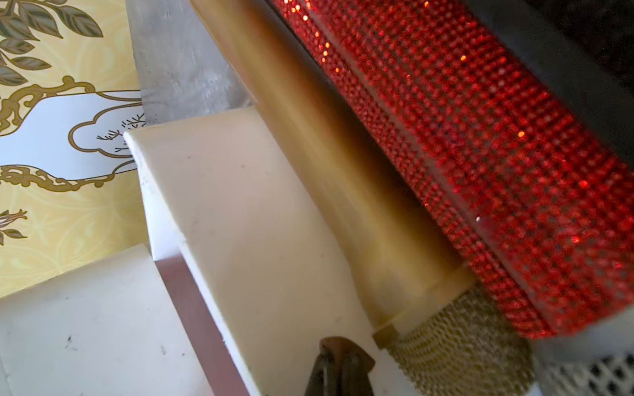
Q1. Checking: how far is the point at [55, 107] from my camera right now? Tell me briefly.
A1. About 40.8 cm from the camera.

Q2. Please tell me the depth of the point at [159, 358] as seen from the camera. Answer in a sentence.
A2. The camera is 19.3 cm from the point at [159, 358].

Q3. Depth of the point at [120, 134] from the viewer? Answer in a sentence.
A3. The point at [120, 134] sits about 46.9 cm away.

Q4. How far does the point at [199, 79] lie from the point of view of this shot? Tell me briefly.
A4. Roughly 26.1 cm.

Q5. Out of the point at [150, 337] and the point at [613, 10], which one is the farther away? Answer in a sentence.
A5. The farther one is the point at [150, 337].

Q6. I want to know how far the point at [55, 107] is from the point at [120, 134]. Tell me briefly.
A6. About 7.7 cm.

